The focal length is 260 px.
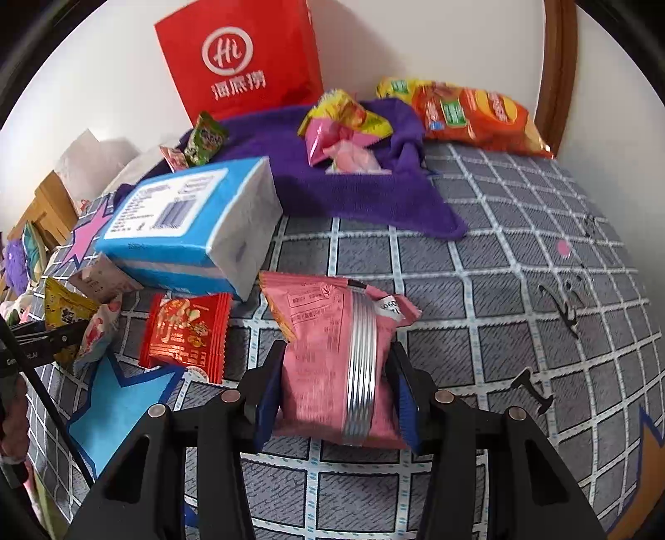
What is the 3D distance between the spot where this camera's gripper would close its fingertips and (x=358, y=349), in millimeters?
40

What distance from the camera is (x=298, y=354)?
9.4cm

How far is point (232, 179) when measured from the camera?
0.145 meters

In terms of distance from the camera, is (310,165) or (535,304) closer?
(535,304)

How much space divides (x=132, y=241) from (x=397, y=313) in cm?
17.3

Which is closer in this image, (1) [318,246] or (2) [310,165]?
(1) [318,246]

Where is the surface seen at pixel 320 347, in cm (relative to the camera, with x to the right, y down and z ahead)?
(-0.7, 2.4, 9.4)

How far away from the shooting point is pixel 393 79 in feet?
1.019

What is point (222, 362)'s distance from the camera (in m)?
0.129

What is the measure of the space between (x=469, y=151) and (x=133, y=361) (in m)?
0.393

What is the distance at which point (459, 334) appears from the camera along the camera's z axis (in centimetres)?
13.1

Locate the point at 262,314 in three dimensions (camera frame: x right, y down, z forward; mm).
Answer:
(-47, 19, 153)

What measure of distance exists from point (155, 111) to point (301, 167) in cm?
49.7

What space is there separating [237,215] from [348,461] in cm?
14.3

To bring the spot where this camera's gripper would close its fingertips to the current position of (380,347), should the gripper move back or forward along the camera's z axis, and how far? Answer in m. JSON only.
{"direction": "back", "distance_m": 0.034}

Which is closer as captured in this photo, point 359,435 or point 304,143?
point 359,435

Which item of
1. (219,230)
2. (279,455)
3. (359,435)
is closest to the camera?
(359,435)

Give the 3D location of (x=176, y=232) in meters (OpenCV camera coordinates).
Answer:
(-0.093, -0.029, 0.125)

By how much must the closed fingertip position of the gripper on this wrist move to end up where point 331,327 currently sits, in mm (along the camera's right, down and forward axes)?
(-4, -19, -31)

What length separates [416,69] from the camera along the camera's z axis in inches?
13.15

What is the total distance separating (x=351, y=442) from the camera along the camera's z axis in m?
0.081

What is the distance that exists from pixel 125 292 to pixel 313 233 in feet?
0.594

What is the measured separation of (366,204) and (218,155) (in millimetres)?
256

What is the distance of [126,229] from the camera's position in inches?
5.57

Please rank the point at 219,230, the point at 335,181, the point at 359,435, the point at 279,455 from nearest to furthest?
the point at 359,435 → the point at 279,455 → the point at 219,230 → the point at 335,181

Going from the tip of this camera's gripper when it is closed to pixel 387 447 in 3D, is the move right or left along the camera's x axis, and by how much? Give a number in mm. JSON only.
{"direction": "right", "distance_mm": 19}

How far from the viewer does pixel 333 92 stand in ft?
0.731
